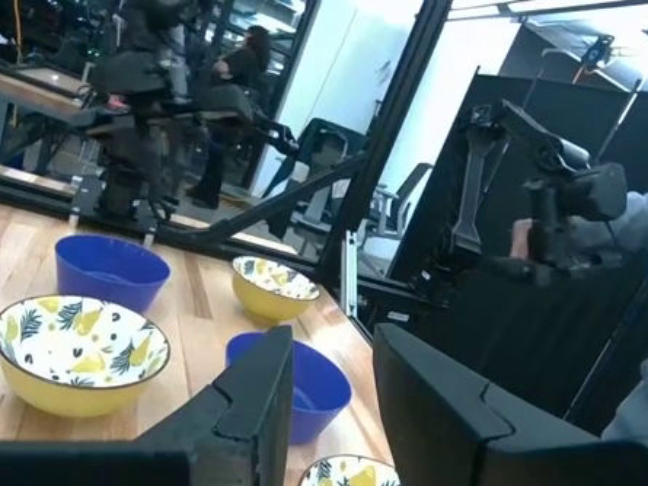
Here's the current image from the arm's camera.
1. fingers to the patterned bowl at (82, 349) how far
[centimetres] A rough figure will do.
34 centimetres
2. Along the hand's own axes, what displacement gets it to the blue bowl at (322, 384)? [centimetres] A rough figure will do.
right by 2 centimetres, down by 22 centimetres and forward by 31 centimetres
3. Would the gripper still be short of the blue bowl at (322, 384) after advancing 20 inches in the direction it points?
no
